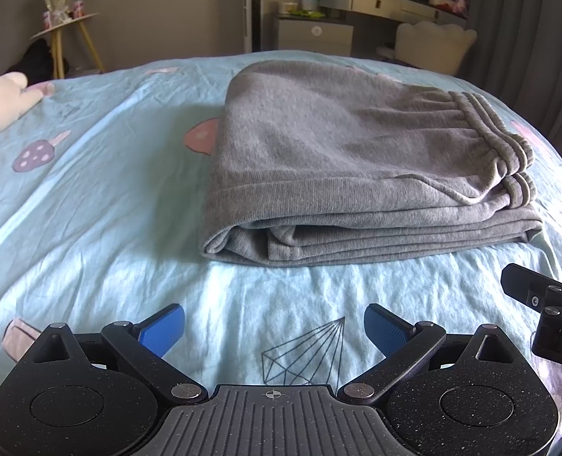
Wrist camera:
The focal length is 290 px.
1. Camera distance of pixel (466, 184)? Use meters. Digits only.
0.196
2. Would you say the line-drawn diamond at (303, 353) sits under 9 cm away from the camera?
no
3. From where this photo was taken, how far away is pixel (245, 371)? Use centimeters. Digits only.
15.1
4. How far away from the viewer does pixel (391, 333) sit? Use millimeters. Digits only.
108
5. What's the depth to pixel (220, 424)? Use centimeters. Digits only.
4.9
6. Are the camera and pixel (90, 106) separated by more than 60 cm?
no
